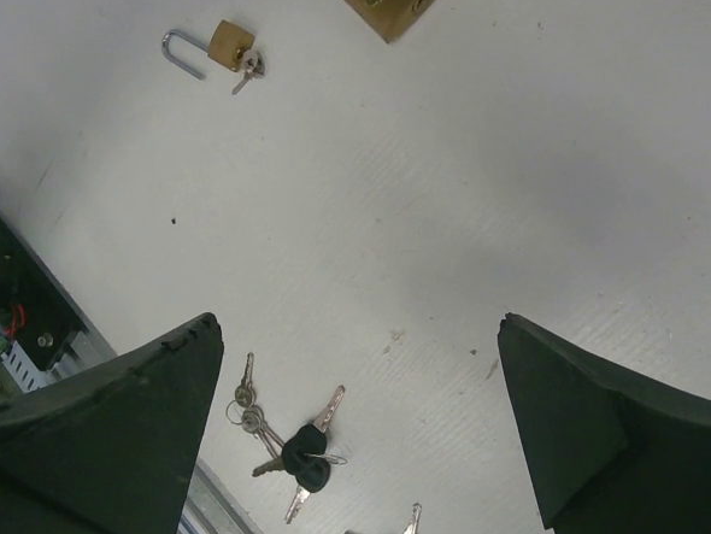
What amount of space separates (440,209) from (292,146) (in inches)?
4.77

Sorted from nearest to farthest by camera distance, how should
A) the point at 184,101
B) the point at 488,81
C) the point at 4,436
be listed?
the point at 4,436 < the point at 488,81 < the point at 184,101

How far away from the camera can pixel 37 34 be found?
439 mm

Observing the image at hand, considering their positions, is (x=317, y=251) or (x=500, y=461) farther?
(x=317, y=251)

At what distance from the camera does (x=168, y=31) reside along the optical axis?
0.382m

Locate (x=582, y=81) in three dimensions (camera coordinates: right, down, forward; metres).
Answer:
(0.136, -0.111, 0.276)

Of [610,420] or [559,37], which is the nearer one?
[610,420]

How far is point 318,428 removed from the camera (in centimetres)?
34.8

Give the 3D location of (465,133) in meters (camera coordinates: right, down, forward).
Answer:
(0.072, -0.087, 0.303)

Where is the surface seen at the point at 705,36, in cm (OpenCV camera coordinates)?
(19.3, -12.7, 25.3)

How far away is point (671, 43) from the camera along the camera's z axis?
0.259 meters

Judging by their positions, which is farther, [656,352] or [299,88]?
[299,88]

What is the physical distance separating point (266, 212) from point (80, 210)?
0.198m

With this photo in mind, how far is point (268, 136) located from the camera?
1.170ft

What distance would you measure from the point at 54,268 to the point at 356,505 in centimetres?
35.1

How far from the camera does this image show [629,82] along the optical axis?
0.267m

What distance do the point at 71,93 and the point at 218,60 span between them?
17.0 centimetres

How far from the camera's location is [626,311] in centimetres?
27.4

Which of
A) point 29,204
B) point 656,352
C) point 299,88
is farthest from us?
point 29,204

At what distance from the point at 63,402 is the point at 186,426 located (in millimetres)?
44

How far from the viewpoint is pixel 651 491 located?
2.78 inches

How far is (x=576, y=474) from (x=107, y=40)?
0.473m

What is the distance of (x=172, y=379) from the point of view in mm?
111
